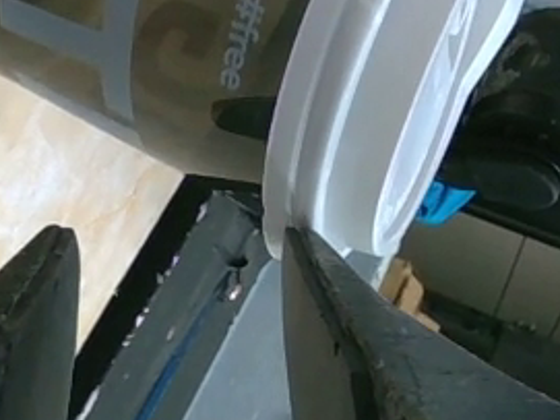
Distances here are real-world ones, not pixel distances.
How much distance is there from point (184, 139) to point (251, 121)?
0.016m

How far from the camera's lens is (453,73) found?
152 millimetres

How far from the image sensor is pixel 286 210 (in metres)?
0.137

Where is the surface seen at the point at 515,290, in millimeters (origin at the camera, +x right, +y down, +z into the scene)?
(1151, 389, 4649)

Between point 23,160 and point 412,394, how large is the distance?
7.08 inches

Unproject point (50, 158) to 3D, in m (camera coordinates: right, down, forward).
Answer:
(-0.067, -0.015, 0.252)

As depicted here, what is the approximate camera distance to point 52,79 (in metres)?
0.165

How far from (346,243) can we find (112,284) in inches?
7.98

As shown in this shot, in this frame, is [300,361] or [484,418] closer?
[484,418]

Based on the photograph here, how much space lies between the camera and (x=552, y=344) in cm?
463.5

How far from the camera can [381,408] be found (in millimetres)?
82

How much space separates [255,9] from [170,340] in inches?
11.46

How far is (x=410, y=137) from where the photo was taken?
0.139 m

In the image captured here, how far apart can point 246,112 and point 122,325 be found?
234 millimetres

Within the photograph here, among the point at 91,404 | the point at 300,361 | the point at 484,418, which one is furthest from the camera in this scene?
the point at 91,404

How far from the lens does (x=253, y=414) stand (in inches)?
24.60

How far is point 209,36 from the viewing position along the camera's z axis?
5.54 inches

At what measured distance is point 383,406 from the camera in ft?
0.267

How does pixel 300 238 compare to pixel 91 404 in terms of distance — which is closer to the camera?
pixel 300 238

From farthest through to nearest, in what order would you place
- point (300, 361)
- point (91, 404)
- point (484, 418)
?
point (91, 404) → point (300, 361) → point (484, 418)

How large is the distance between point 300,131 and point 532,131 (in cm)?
29.1

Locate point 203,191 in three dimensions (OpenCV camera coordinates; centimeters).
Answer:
(-3.5, -0.9, 39.2)
